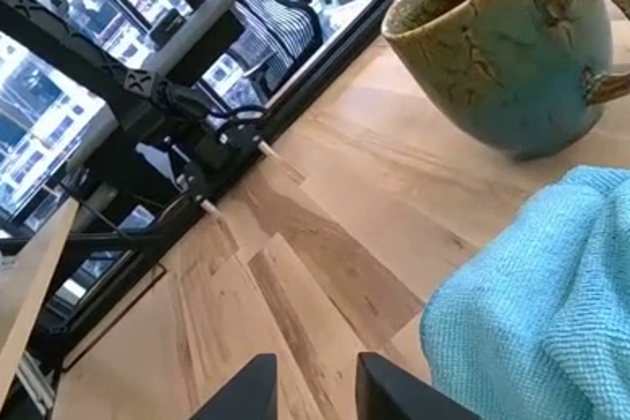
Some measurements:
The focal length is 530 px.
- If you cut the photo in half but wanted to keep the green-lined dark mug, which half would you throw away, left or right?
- left
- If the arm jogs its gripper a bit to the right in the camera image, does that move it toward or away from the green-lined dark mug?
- toward
